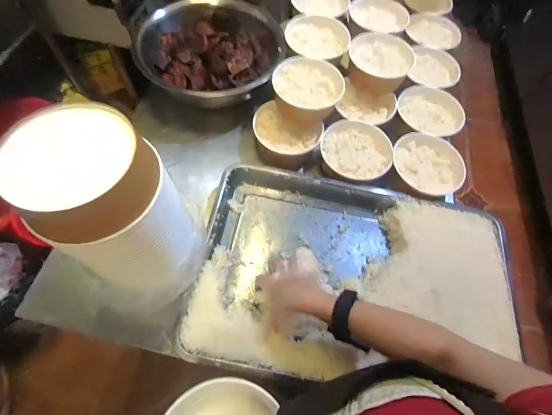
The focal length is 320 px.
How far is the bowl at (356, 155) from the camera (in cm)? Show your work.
Opposite edges: (319, 150), (393, 150)
Actual size ≈ 16.9 cm
Size in the image = 393 - 319 = 74 px
Depth = focal length * actual size / size in the image = 320 * 16.9 / 74 = 73.1 cm
